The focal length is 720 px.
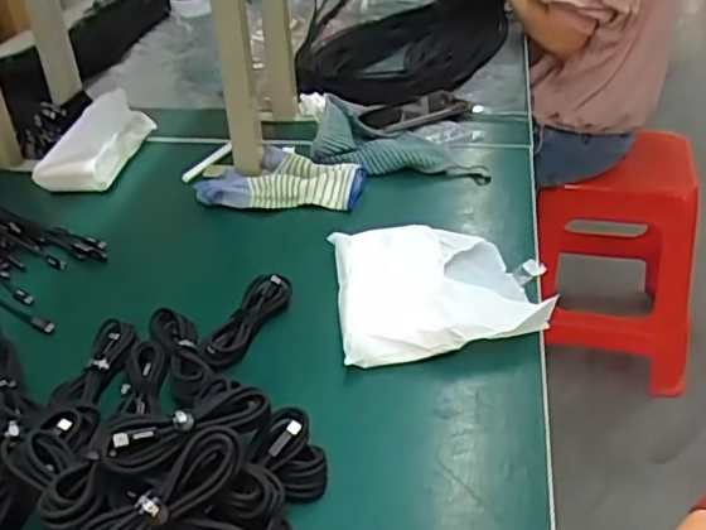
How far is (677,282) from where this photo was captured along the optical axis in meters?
1.638

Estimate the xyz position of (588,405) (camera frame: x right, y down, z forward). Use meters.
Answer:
(0.506, 0.302, 1.554)

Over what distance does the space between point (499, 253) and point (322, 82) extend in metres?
0.475

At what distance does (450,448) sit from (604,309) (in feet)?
5.286

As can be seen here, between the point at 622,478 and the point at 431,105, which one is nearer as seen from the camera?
the point at 431,105

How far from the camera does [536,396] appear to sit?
0.546 m

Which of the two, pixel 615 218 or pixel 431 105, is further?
pixel 615 218

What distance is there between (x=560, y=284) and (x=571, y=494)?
2.373 feet

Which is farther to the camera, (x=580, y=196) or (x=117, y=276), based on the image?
(x=580, y=196)

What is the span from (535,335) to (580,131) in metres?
0.910

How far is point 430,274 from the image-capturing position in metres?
0.650

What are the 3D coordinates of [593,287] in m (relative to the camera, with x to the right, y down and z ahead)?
(0.654, 0.060, 1.966)

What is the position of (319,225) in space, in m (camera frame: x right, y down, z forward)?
(-0.036, -0.043, 0.778)

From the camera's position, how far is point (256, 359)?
24.09 inches

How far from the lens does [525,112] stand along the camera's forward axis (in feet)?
3.354

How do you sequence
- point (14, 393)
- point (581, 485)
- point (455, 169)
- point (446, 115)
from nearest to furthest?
point (14, 393) → point (455, 169) → point (446, 115) → point (581, 485)

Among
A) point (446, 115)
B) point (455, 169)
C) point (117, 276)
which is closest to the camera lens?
point (117, 276)

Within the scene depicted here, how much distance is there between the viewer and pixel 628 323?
1575mm

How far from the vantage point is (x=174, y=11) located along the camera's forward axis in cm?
143.2

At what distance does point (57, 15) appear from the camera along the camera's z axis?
956mm

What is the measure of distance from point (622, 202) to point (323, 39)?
700 millimetres

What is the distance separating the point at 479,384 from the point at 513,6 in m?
0.858

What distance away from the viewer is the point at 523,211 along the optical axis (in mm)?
791
